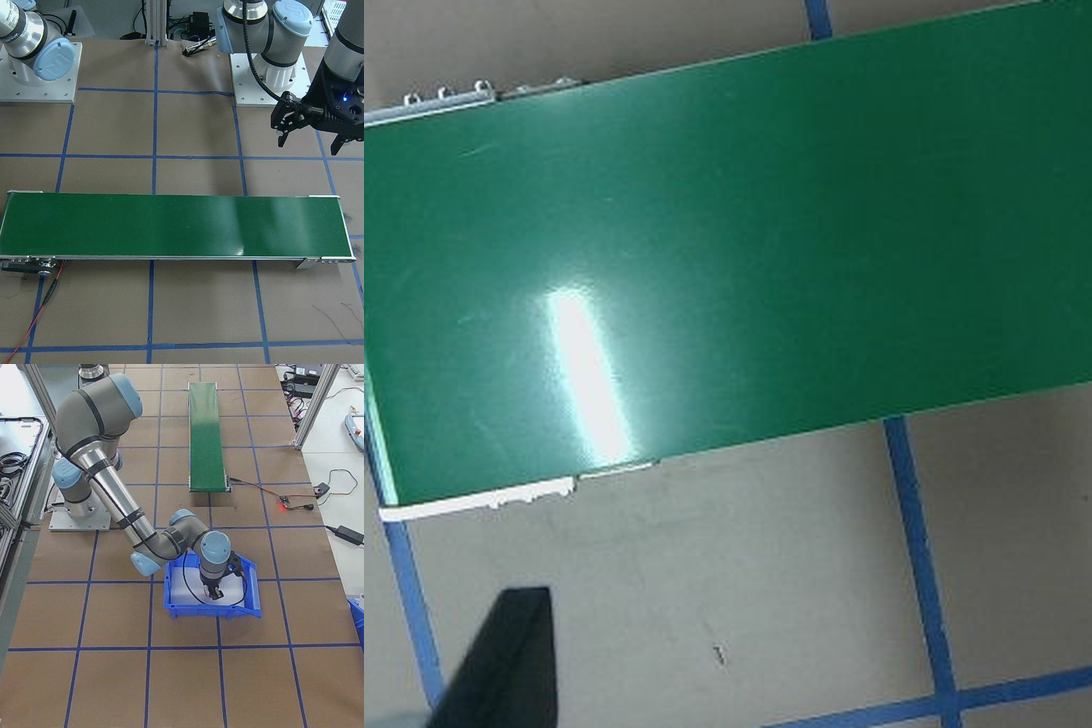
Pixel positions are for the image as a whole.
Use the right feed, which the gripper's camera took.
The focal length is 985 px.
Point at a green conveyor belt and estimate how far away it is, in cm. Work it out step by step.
Location: (935, 228)
Edge pixels: (872, 32), (938, 405)
Span in the image = sqrt((938 - 872)^2 + (405 - 32)^2) = 379 px
Actual span: about 14.8 cm
Depth = focal length * actual span / span in the image = 985 * 14.8 / 379 = 38.5 cm
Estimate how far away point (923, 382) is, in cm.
38.8
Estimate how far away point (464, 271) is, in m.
0.39
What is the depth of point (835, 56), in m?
0.38
